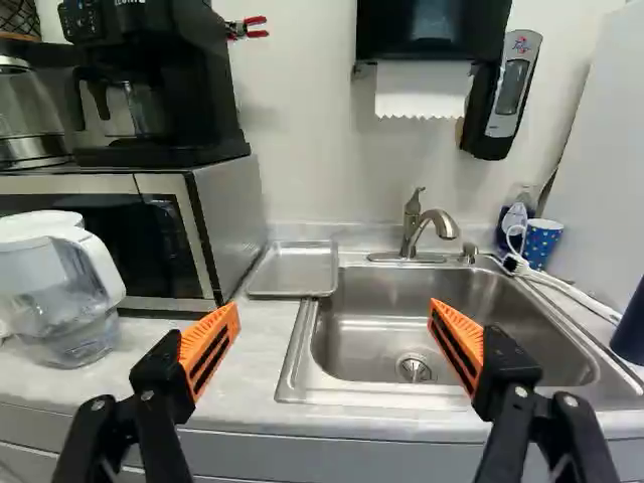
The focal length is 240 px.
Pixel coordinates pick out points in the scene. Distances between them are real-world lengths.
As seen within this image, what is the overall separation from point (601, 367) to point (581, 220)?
0.387 m

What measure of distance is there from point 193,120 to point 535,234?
910mm

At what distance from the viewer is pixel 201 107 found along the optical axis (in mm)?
489

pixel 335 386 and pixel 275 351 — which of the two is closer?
pixel 335 386

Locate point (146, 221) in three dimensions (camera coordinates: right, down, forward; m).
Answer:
(-0.339, -0.052, 0.437)

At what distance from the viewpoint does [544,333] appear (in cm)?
54.9

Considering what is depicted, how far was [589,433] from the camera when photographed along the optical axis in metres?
0.085

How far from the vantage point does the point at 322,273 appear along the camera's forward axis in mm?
738

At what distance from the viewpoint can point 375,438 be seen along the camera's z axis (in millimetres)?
356

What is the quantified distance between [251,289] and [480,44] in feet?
2.427

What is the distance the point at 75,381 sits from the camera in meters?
0.402

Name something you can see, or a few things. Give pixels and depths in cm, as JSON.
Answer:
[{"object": "blue cup", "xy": [542, 245], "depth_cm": 66.9}, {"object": "sink", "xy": [366, 393], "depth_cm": 38.7}, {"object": "tray", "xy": [294, 270], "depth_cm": 75.7}]

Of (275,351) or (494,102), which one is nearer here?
(275,351)

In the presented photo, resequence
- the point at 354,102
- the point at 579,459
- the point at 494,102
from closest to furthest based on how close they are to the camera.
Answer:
the point at 579,459, the point at 494,102, the point at 354,102

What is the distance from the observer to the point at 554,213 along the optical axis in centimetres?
69.9

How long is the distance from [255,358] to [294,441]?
15.5 centimetres

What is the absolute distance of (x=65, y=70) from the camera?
1.281ft

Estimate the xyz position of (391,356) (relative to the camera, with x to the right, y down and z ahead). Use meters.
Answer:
(0.176, 0.310, 0.700)
